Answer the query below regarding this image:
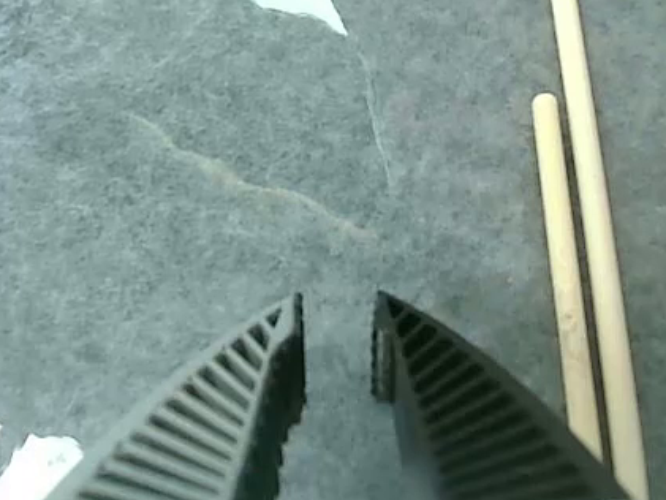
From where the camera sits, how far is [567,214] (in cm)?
15.4

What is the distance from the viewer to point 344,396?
154 mm

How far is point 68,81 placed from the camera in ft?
0.57

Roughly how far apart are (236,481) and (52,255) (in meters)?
0.10

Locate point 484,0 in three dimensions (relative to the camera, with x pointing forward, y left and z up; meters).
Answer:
(0.170, -0.037, 0.061)

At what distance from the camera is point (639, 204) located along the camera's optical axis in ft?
0.52

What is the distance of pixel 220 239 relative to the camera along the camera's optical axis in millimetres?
163

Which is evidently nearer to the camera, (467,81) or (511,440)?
(511,440)

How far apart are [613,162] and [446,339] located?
0.07 metres

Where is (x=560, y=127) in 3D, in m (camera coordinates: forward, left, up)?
(0.161, -0.052, 0.028)

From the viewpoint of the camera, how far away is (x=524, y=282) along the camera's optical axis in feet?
0.51

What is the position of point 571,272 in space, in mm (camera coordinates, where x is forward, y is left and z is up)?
(152, -51, -5)

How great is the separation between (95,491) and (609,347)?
0.10 m

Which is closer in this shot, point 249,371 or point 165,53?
point 249,371

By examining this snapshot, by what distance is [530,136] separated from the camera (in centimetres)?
16.2

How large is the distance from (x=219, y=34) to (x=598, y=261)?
0.341 ft

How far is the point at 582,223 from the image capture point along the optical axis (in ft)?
0.51

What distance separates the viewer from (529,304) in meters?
0.15

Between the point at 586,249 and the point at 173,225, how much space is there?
0.09 meters
